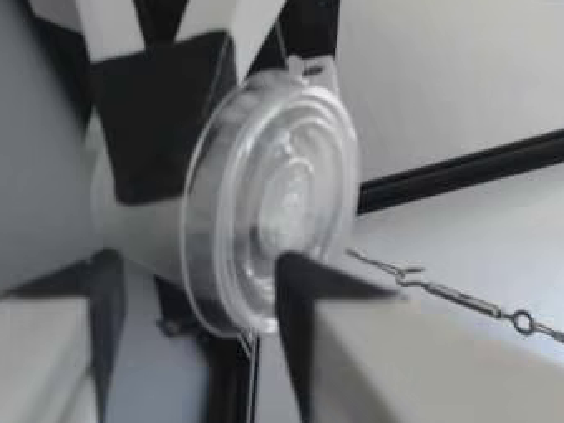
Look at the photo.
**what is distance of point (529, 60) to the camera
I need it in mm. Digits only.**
804

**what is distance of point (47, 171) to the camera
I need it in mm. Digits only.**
541

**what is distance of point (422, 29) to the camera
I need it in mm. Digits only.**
845

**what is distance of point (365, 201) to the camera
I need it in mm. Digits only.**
794

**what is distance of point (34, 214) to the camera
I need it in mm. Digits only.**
514

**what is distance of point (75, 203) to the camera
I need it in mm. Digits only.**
562

